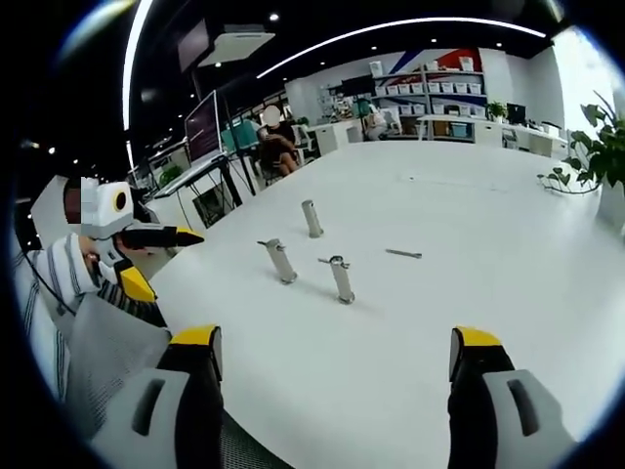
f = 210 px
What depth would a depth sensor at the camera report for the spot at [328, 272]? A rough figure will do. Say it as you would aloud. twenty-eight centimetres
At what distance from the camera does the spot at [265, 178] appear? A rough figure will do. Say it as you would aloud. two hundred thirty centimetres
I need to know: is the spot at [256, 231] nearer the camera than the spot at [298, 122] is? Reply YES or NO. YES
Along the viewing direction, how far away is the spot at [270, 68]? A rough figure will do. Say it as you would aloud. three hundred fifty-six centimetres
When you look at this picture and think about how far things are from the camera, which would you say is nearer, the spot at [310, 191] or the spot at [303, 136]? the spot at [310, 191]
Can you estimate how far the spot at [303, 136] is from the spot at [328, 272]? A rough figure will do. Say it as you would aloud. three hundred seventy-four centimetres
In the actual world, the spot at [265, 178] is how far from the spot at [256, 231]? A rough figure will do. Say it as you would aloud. two hundred seven centimetres
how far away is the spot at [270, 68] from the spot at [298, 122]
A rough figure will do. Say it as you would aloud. one hundred eighty centimetres
